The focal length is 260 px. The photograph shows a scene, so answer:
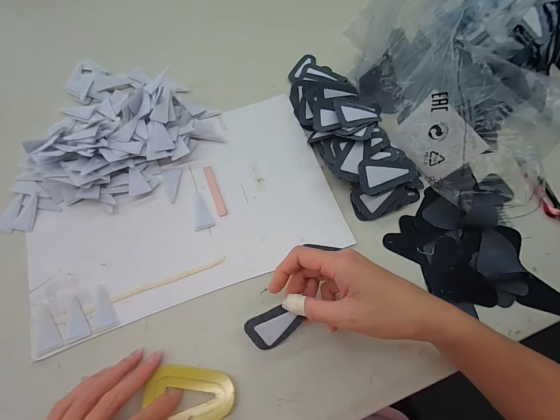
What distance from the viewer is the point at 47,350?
272 mm

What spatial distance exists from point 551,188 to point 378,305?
335 millimetres

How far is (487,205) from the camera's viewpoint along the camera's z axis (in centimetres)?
31.1

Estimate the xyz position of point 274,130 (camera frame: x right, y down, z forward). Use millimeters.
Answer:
(-8, -114, 380)

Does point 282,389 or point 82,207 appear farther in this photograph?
point 82,207

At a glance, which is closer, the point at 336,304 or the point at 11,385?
the point at 336,304

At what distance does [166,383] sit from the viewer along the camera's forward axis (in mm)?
265

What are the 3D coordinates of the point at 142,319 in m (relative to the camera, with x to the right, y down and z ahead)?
(-0.150, 0.120, 0.290)

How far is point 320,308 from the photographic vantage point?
0.232m

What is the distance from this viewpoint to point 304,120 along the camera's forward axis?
37.5cm

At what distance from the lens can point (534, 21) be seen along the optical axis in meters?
0.380

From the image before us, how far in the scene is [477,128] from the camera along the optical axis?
31.7 cm

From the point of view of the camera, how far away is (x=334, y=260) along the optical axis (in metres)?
0.232

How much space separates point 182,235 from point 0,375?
8.54 inches

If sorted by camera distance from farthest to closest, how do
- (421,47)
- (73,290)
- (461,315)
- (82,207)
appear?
(421,47), (82,207), (73,290), (461,315)

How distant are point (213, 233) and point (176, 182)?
0.087 metres

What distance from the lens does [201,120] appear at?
36.9 centimetres

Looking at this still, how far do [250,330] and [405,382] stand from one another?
0.175 m

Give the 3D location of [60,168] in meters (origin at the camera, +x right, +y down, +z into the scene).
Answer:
(-0.261, -0.049, 0.315)

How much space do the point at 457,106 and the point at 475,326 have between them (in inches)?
9.74

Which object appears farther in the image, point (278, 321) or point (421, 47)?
point (421, 47)

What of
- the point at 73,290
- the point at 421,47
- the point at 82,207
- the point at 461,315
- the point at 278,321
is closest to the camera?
the point at 461,315

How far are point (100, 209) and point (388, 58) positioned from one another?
1.469ft
